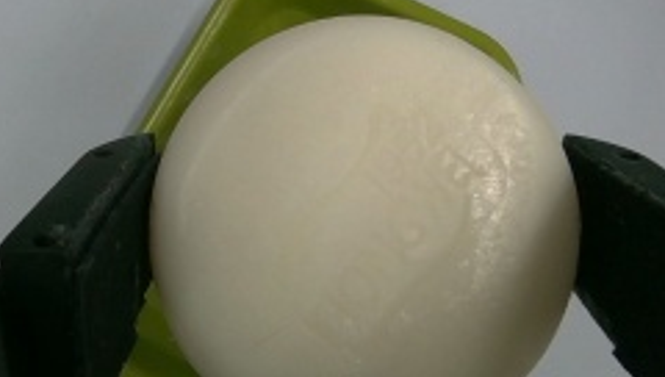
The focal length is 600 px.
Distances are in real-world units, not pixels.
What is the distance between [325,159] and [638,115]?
17.1 cm

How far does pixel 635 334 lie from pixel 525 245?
0.02m

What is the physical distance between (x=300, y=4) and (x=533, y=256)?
13.3 cm

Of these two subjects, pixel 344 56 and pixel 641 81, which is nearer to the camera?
pixel 344 56

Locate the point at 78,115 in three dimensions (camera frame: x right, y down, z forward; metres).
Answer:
(-0.086, -0.025, 0.197)

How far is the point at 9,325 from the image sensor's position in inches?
2.68

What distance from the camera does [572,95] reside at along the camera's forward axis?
0.21 metres

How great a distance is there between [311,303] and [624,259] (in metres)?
0.04

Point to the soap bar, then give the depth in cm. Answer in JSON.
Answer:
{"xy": [361, 228], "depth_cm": 8.1}

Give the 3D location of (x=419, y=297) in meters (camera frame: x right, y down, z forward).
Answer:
(0.011, 0.014, 0.081)

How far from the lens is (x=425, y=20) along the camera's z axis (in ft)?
0.58

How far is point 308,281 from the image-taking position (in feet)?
0.27

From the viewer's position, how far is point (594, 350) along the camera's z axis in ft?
0.64

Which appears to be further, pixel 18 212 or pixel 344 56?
pixel 18 212

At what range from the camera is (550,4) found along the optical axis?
21.9cm

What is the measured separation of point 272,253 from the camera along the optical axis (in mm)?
81

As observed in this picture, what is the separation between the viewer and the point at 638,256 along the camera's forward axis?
0.08 meters

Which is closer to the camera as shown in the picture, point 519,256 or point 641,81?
point 519,256
